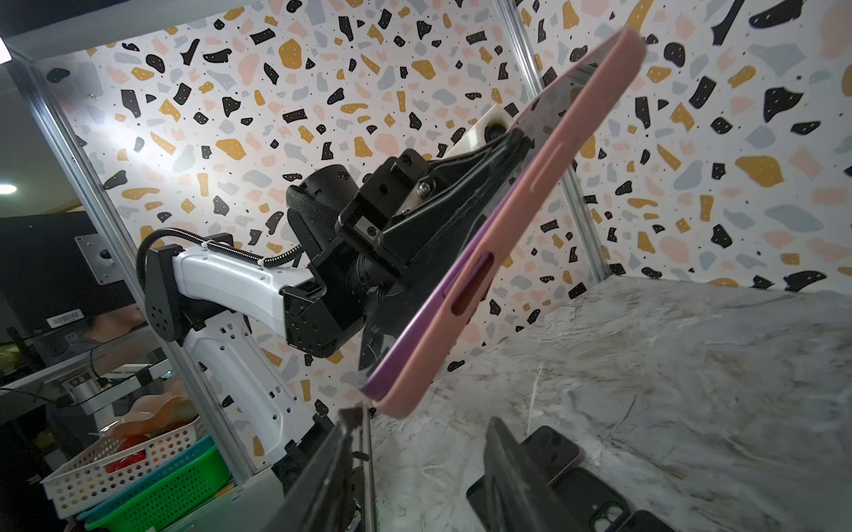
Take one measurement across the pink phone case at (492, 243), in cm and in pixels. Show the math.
Actual span ≈ 13.9 cm
Edge pixels: (382, 410), (634, 31)
Span in pixels = √((634 - 382)² + (410 - 31)²) = 455 px
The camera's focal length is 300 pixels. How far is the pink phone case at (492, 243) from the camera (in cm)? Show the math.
Distance from the camera = focal length × actual span / span in pixels = 300 × 13.9 / 455 = 9.2 cm
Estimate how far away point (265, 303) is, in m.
0.30
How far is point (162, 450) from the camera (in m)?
0.64
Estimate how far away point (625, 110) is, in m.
0.62
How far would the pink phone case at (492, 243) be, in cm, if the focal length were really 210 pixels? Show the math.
Distance from the camera = focal length × actual span / span in pixels = 210 × 13.9 / 455 = 6.4 cm
